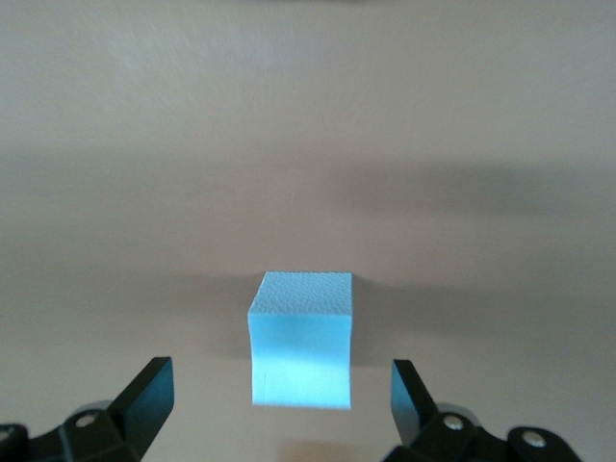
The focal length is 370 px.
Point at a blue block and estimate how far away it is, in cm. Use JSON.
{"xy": [300, 315], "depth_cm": 20.3}
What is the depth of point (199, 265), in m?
0.264
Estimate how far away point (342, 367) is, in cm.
20.7
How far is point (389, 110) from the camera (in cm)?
22.3
